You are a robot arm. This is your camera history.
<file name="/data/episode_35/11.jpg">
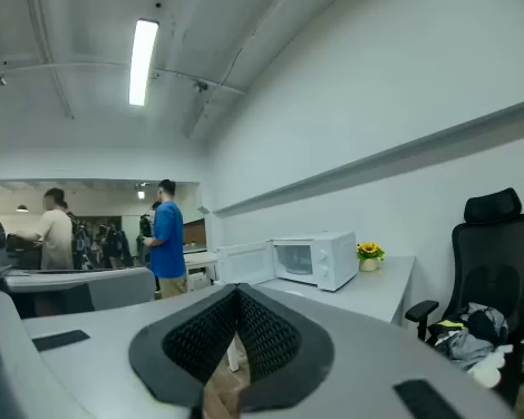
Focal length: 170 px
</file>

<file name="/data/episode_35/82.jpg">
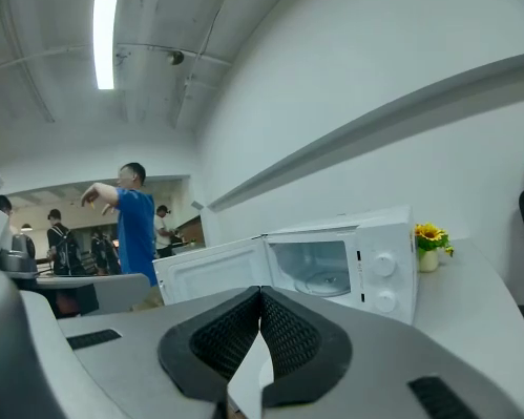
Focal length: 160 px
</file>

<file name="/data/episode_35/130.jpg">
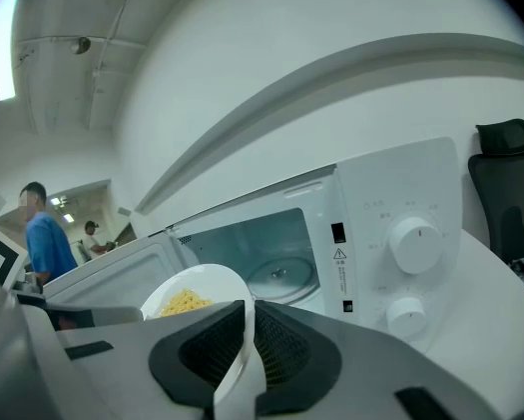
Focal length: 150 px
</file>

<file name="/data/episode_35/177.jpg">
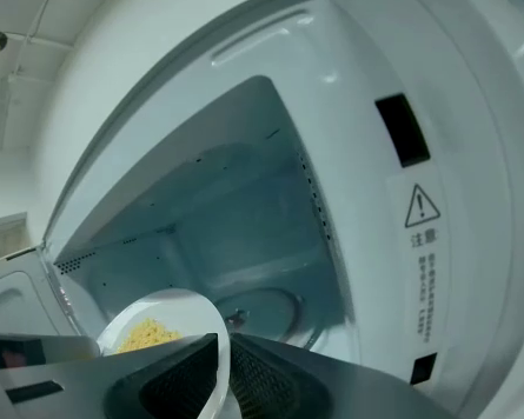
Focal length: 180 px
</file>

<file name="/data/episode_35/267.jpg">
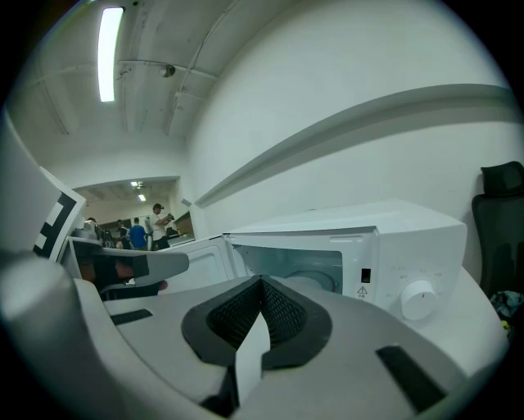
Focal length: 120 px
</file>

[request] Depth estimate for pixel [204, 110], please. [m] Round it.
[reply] About 1.6 metres
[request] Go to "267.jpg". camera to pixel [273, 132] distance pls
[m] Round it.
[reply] About 0.8 metres
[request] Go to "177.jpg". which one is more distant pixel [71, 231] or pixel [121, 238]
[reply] Pixel [121, 238]
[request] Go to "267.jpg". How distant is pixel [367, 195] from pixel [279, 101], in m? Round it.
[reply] About 0.9 metres
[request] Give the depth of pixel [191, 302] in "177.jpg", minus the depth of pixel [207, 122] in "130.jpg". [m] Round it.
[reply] -0.7 metres
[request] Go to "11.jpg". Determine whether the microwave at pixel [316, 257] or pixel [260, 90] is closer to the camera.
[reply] The microwave at pixel [316, 257]
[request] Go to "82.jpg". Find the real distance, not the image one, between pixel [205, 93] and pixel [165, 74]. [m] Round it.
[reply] About 0.7 metres
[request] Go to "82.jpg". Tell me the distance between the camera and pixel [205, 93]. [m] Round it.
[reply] About 2.1 metres
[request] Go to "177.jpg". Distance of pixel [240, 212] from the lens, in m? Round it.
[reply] About 0.3 metres
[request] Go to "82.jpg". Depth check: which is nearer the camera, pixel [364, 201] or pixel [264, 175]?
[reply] Pixel [364, 201]
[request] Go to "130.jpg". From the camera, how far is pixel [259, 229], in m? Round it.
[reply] About 0.5 metres
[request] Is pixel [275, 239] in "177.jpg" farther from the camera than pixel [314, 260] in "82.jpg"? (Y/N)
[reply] N
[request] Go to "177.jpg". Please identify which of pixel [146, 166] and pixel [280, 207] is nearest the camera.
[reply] Pixel [146, 166]
